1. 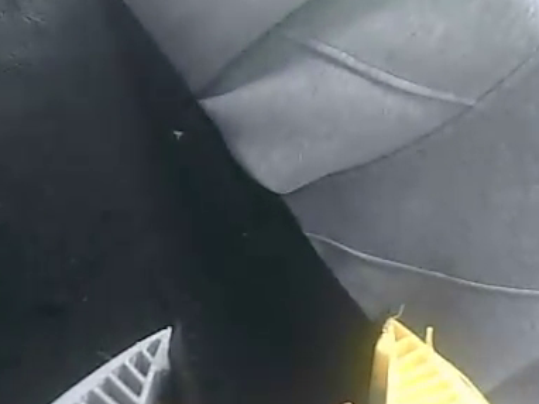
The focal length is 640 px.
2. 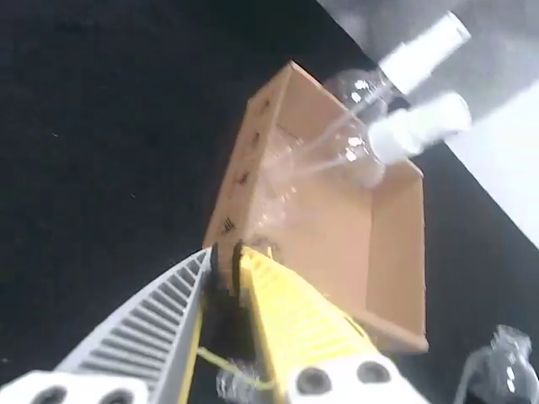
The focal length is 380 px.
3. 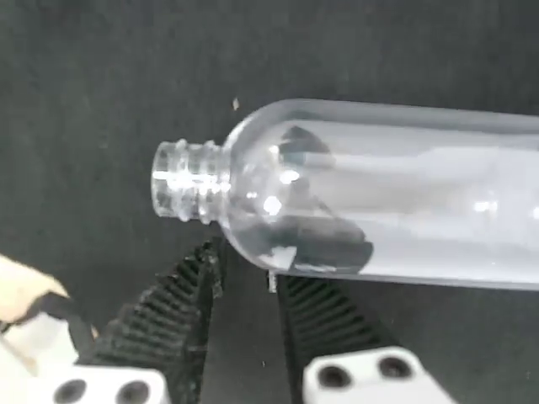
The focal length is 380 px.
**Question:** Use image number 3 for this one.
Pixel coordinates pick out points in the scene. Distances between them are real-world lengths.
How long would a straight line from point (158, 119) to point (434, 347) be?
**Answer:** 128 millimeters

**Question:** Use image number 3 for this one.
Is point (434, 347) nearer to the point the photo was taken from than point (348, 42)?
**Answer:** no

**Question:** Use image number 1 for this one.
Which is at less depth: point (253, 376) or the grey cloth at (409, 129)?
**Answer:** point (253, 376)

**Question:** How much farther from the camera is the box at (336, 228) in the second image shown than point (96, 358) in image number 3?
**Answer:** 242 millimeters

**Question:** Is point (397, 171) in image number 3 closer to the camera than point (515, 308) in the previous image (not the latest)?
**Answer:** yes

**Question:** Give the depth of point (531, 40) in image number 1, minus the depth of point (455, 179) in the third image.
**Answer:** 260 millimeters

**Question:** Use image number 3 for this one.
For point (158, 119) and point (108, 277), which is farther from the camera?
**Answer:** point (108, 277)

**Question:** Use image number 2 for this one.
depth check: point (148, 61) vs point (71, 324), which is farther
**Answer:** point (148, 61)

